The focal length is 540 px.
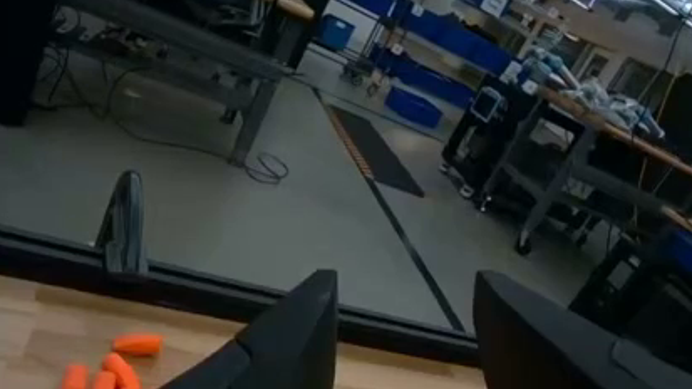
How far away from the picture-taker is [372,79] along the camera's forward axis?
5.35m

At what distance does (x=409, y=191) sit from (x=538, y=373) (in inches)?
143.80

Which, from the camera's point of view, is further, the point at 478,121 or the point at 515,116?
the point at 478,121

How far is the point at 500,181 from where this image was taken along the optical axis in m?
4.07

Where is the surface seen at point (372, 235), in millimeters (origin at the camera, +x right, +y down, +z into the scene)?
(140, 212, 2800)

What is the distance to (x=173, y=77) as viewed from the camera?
9.854 ft

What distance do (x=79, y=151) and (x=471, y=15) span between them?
3827 millimetres

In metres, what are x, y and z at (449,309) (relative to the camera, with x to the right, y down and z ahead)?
(0.470, 0.517, 2.429)

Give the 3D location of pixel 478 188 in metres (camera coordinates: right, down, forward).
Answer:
(1.028, -0.045, 4.185)

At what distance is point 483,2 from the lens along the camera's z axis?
485.9 cm

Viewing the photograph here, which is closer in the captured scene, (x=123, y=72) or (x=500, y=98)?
(x=123, y=72)

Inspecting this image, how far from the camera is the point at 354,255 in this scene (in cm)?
248.7

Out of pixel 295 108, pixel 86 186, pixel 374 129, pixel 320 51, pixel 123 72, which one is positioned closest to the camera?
pixel 86 186

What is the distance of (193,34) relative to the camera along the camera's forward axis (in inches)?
95.35

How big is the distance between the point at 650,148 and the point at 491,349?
3.77 metres

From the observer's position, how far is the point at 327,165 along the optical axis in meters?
3.45

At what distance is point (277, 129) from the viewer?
359.7cm

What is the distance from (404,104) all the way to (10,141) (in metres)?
3.82

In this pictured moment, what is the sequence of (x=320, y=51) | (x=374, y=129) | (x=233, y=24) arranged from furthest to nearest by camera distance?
(x=320, y=51) > (x=374, y=129) > (x=233, y=24)

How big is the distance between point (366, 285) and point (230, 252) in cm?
59.8

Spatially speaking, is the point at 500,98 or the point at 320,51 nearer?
the point at 500,98

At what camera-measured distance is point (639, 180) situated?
11.894ft

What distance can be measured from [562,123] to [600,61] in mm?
992
